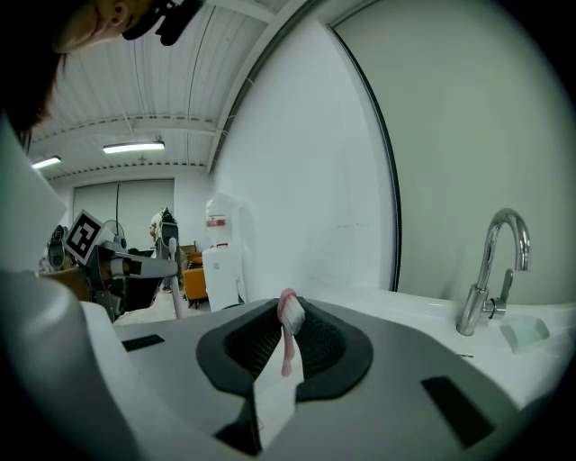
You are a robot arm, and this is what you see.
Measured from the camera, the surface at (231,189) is 159.2 centimeters away.
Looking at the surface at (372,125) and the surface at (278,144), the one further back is the surface at (278,144).
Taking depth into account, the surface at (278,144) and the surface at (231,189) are 109.2 centimeters apart.
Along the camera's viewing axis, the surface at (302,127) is 54.7 centimeters out.
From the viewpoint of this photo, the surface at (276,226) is 78.1 centimeters away.
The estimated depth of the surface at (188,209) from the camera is 313.5 centimeters.
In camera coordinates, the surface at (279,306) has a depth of 10.0 centimeters.
